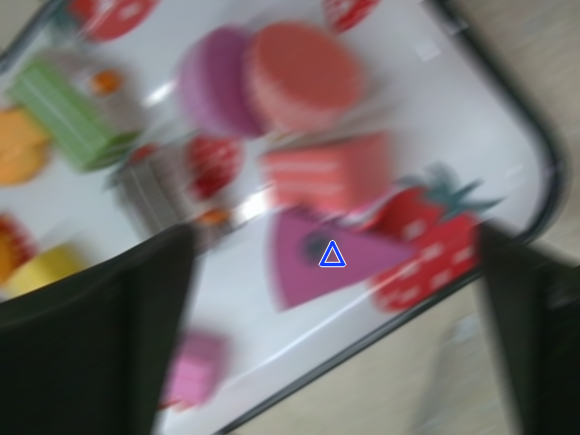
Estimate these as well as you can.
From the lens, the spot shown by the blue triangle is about 230 millimetres away.
